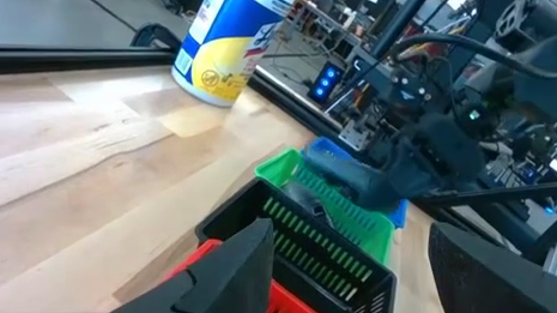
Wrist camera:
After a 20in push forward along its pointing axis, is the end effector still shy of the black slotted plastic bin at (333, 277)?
No.

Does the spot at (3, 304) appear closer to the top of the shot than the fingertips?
No.

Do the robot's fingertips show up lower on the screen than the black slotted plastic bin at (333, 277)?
No.

